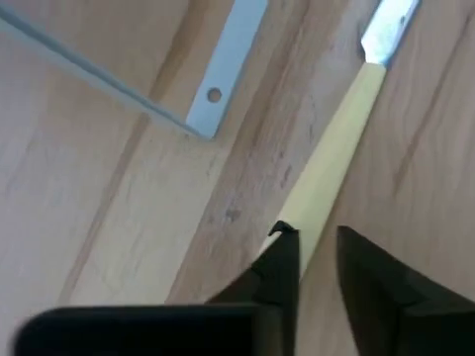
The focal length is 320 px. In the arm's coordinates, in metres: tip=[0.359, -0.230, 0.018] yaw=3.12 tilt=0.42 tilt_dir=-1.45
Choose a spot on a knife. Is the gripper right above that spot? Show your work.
Knife: pixel (306, 211)
Spot straight below the gripper: (314, 234)
Offset right in the image ≈ -0.002 m
Offset up in the image ≈ 0.009 m
Image right, in the arm's axes = (cos(yaw), sin(yaw)) = (cos(3.12), sin(3.12)) = (-1.000, 0.022)
Image up, in the arm's axes = (-sin(yaw), cos(yaw)) = (-0.022, -1.000)
Move = offset right * image right + offset up * image up = -0.002 * (-1.000, 0.022) + 0.009 * (-0.022, -1.000) = (0.002, -0.009) m
Goal = tip + move = (0.359, -0.230) + (0.002, -0.009) = (0.361, -0.239) m
Distance to move = sqrt(0.002^2 + (-0.009)^2) = 0.009 m
Lined up (within 0.02 m)? 0.009 < 0.02, so yes
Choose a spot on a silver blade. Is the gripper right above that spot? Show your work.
Silver blade: pixel (394, 14)
Spot straight below the gripper: (314, 234)
Offset right in the image ≈ 0.033 m
Offset up in the image ≈ 0.087 m
Image right, in the arm's axes = (cos(yaw), sin(yaw)) = (cos(3.12), sin(3.12)) = (-1.000, 0.022)
Image up, in the arm's axes = (-sin(yaw), cos(yaw)) = (-0.022, -1.000)
Move = offset right * image right + offset up * image up = 0.033 * (-1.000, 0.022) + 0.087 * (-0.022, -1.000) = (-0.035, -0.086) m
Goal = tip + move = (0.359, -0.230) + (-0.035, -0.086) = (0.324, -0.316) m
Distance to move = sqrt((-0.035)^2 + (-0.086)^2) = 0.093 m
Lined up (within 0.02 m)? 0.093 >= 0.02, so no
